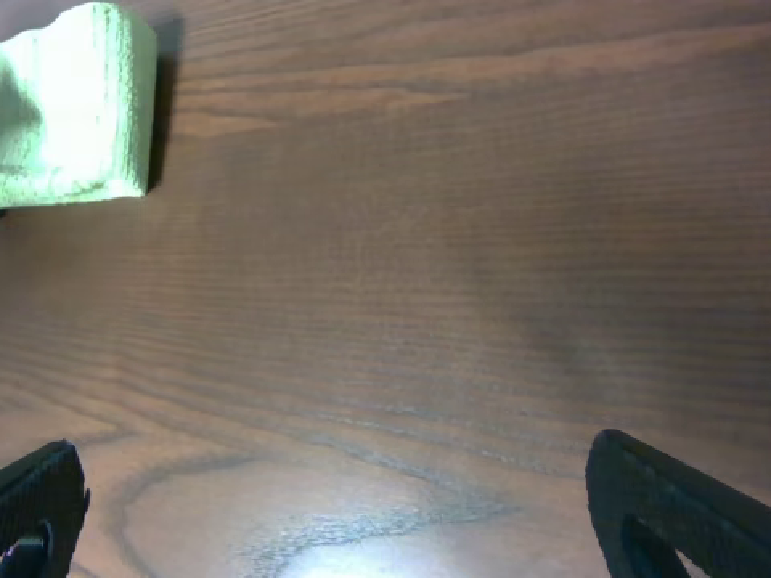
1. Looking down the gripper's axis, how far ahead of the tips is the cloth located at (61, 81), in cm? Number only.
28.9
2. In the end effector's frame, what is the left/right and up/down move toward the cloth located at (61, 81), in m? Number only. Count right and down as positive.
[-0.172, -0.053]
